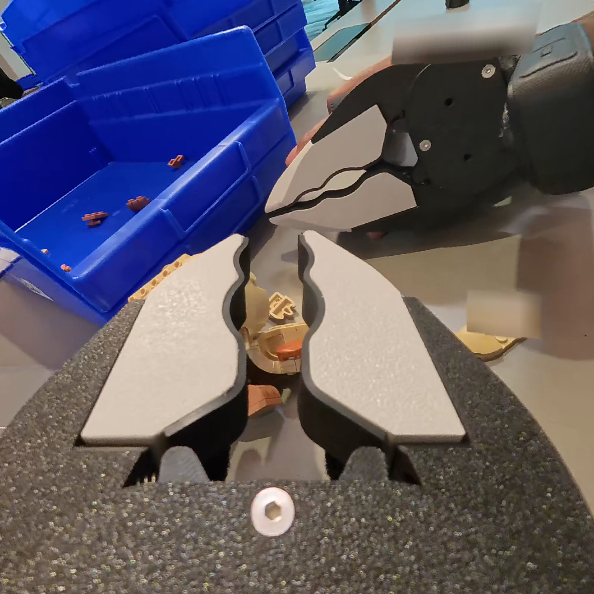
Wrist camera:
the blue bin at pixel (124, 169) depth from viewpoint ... 40.4 cm
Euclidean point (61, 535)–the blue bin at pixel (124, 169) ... 43.5 cm
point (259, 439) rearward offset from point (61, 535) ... 12.9 cm
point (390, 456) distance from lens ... 6.7 cm
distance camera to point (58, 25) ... 34.0 cm
